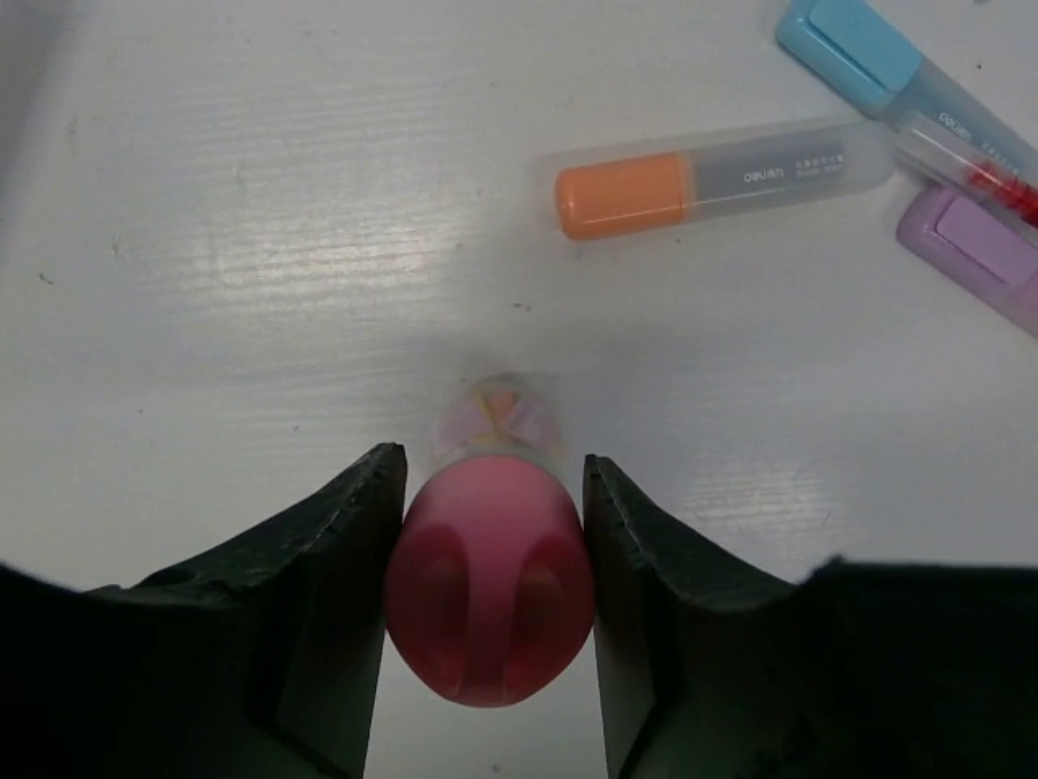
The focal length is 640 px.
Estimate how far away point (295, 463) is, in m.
0.238
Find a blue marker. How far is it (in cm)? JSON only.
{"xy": [840, 39], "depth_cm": 21.0}
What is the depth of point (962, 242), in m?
0.227
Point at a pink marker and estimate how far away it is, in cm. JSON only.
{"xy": [488, 596], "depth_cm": 11.2}
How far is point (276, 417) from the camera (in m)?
0.235
